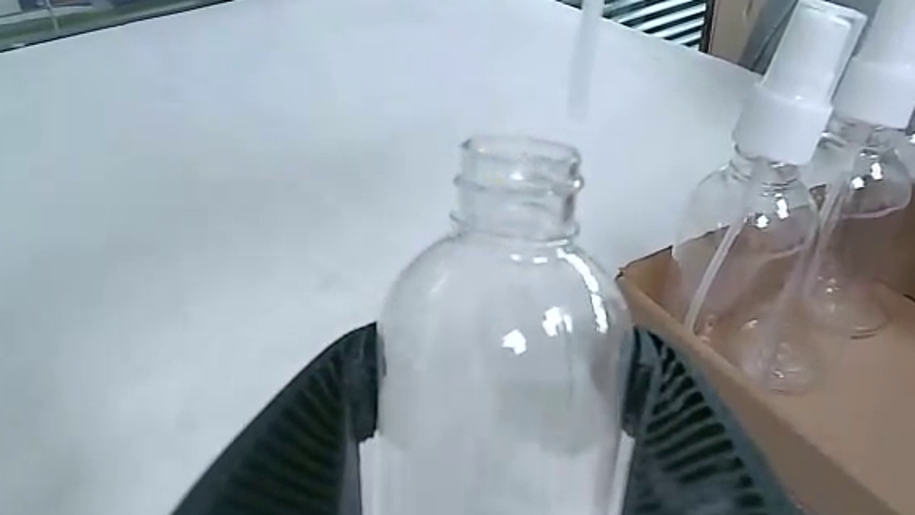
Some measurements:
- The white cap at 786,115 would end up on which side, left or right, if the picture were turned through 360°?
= right
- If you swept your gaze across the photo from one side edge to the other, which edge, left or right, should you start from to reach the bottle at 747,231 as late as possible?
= left
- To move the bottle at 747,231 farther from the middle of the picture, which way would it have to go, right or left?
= right
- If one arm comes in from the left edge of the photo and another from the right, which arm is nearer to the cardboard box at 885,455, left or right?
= right
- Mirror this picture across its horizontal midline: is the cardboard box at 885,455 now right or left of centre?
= right
